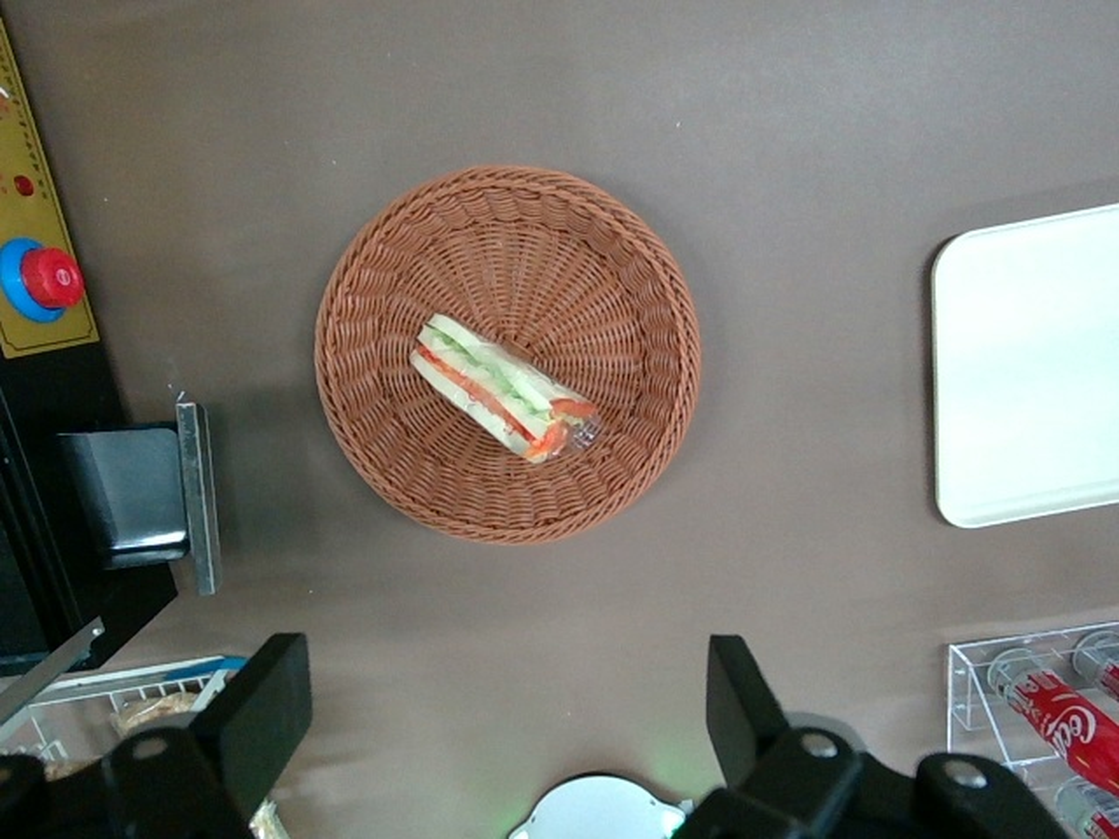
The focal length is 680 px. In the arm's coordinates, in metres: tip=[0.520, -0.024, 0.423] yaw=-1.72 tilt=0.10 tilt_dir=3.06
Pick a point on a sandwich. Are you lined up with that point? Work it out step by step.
Sandwich: at (502, 390)
Spot straight below the gripper: (540, 381)
Error right in the image ≈ -0.026 m
Error up in the image ≈ -0.006 m
Image right, in the arm's axes = (cos(yaw), sin(yaw)) = (cos(-1.72), sin(-1.72)) = (-0.149, -0.989)
Image up, in the arm's axes = (-sin(yaw), cos(yaw)) = (0.989, -0.149)
Move = error right * image right + error up * image up = -0.026 * (-0.149, -0.989) + (-0.006) * (0.989, -0.149) = (-0.002, 0.027) m
Goal = tip + move = (0.520, -0.024) + (-0.002, 0.027) = (0.518, 0.003) m
Distance to move = sqrt((-0.002)^2 + 0.027^2) = 0.027 m
Lined up (within 0.02 m)? 0.027 >= 0.02, so no
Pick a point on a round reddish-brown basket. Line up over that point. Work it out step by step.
Round reddish-brown basket: at (368, 263)
Spot straight below the gripper: (540, 381)
Error right in the image ≈ -0.125 m
Error up in the image ≈ 0.081 m
Image right, in the arm's axes = (cos(yaw), sin(yaw)) = (cos(-1.72), sin(-1.72)) = (-0.149, -0.989)
Image up, in the arm's axes = (-sin(yaw), cos(yaw)) = (0.989, -0.149)
Move = error right * image right + error up * image up = -0.125 * (-0.149, -0.989) + 0.081 * (0.989, -0.149) = (0.099, 0.112) m
Goal = tip + move = (0.520, -0.024) + (0.099, 0.112) = (0.619, 0.088) m
Distance to move = sqrt(0.099^2 + 0.112^2) = 0.149 m
Lined up before moving (within 0.02 m)? 0.149 >= 0.02, so no
